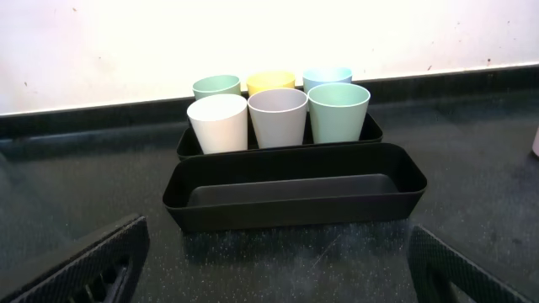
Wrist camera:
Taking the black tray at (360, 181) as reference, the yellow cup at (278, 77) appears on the left side in the photo.
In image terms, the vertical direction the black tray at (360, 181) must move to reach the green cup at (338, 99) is up.
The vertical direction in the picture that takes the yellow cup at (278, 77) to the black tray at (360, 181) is down.
